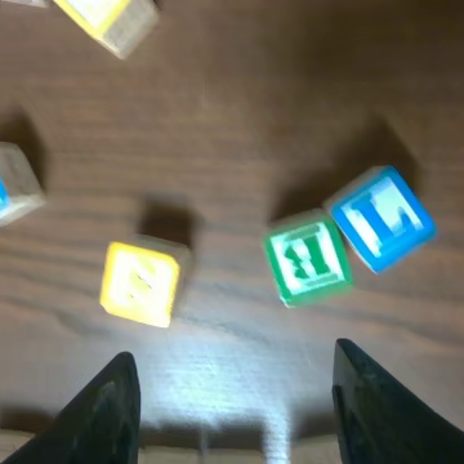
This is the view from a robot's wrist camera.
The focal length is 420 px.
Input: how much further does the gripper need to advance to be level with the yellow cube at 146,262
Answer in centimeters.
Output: 8.5 centimetres
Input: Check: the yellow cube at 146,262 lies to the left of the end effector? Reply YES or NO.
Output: YES
